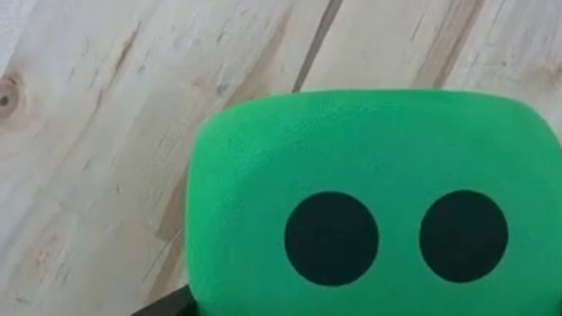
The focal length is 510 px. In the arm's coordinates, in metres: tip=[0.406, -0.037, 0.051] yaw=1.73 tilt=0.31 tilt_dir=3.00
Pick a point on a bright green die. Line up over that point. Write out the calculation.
Bright green die: pixel (379, 315)
Spot straight below the gripper: (384, 299)
Error right in the picture ≈ -0.004 m
Error up in the picture ≈ 0.002 m
Picture right, in the arm's axes = (cos(yaw), sin(yaw)) = (cos(1.73), sin(1.73)) = (-0.159, 0.987)
Picture up, in the arm's axes = (-sin(yaw), cos(yaw)) = (-0.987, -0.159)
Move = error right · picture right + error up · picture up = -0.004 · (-0.159, 0.987) + 0.002 · (-0.987, -0.159) = (-0.001, -0.004) m
New position = tip + move = (0.406, -0.037) + (-0.001, -0.004) = (0.405, -0.041) m
Distance to move = √((-0.001)² + (-0.004)²) = 0.004 m
Already lined up (within 0.02 m)? 0.004 < 0.02, so yes
